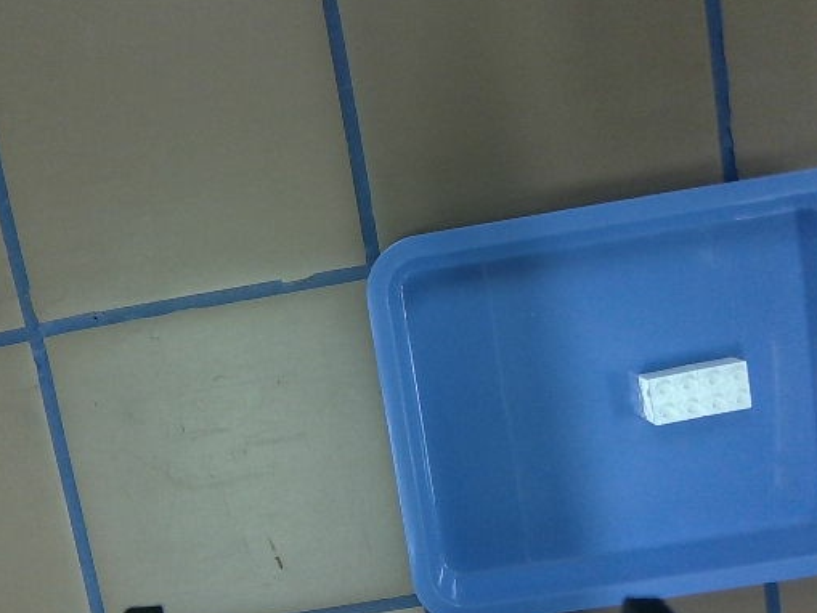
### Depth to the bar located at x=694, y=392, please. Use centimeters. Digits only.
48.8

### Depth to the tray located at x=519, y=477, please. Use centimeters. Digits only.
52.1

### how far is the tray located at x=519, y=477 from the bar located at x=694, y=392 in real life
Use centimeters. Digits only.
12.7

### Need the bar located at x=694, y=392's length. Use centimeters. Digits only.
7.1

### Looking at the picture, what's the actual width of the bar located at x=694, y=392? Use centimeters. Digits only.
3.5

